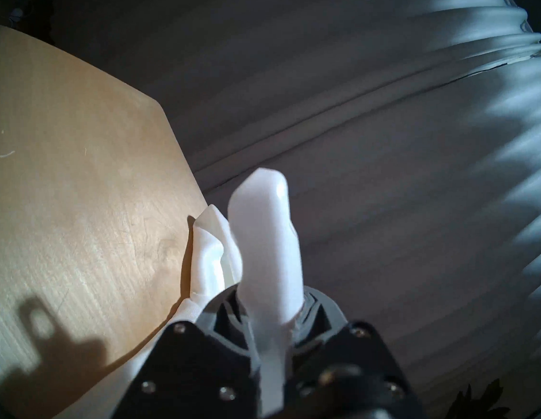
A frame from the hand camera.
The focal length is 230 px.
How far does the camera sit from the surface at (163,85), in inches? Approximately 38.0 in.
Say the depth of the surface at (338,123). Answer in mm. The depth is 937 mm.
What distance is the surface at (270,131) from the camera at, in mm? That's 953 mm.
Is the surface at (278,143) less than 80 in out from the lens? yes
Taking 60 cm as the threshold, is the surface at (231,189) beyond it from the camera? yes
